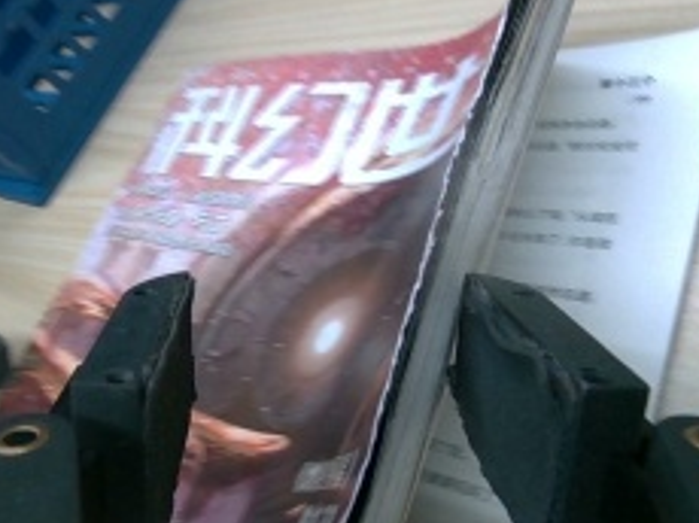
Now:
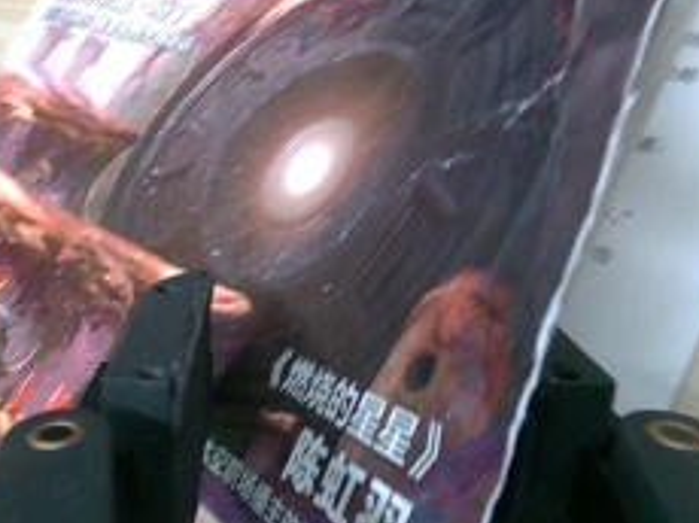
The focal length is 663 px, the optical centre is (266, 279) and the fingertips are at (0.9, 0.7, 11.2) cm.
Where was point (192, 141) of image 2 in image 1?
[241, 326]
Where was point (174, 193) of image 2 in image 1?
[230, 368]
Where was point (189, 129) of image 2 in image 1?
[238, 317]
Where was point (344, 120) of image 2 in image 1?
[352, 297]
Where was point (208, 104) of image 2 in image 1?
[250, 297]
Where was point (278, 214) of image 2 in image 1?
[308, 372]
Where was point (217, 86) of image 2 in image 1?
[256, 283]
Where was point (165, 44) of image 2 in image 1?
[209, 250]
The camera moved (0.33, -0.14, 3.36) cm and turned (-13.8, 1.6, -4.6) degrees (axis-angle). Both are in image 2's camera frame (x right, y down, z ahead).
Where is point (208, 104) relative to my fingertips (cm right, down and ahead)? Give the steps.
In image 1: (250, 297)
Lens distortion: small
Corrected for the turn = (250, 297) rotated by (13.8, -1.6, 4.6) degrees = (236, 133)
Disparity in y = 133 - 104 = 29 px
Pixels from centre = 133 - 279 = -146 px
Depth = (focal length * move down - pixels from centre * move ahead) / disparity = (663 * (-0.14) - (-146) * 3.36) / 29 = (-92.82 - (-490.56)) / 29 = 397.74 / 29 = 13.7 cm
Right of the camera = (x - centre x) * depth / focal length = (208 - 266) * 13.7 / 663 = -1.2 cm
Down from the camera = (y - centre y) * depth / focal length = (104 - 279) * 13.7 / 663 = -3.6 cm
Offset = (right, down, depth) - fingertips = (-1.2, -3.6, 13.7) - (0.9, 0.7, 11.2) = (-2.1, -4.3, 2.5) cm
Would closing now pinch that exact spot? no
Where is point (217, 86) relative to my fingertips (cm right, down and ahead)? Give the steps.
In image 1: (256, 283)
Lens distortion: small
Corrected for the turn = (256, 283) rotated by (13.8, -1.6, 4.6) degrees = (243, 119)
Disparity in y = 119 - 86 = 33 px
Pixels from centre = 119 - 279 = -160 px
Depth = (focal length * move down - pixels from centre * move ahead) / disparity = (663 * (-0.14) - (-160) * 3.36) / 33 = (-92.82 - (-537.6)) / 33 = 444.78 / 33 = 13.5 cm
Right of the camera = (x - centre x) * depth / focal length = (217 - 266) * 13.5 / 663 = -1.0 cm
Down from the camera = (y - centre y) * depth / focal length = (86 - 279) * 13.5 / 663 = -3.9 cm
Offset = (right, down, depth) - fingertips = (-1.0, -3.9, 13.5) - (0.9, 0.7, 11.2) = (-1.9, -4.6, 2.3) cm
Would closing now pinch that exact spot? no
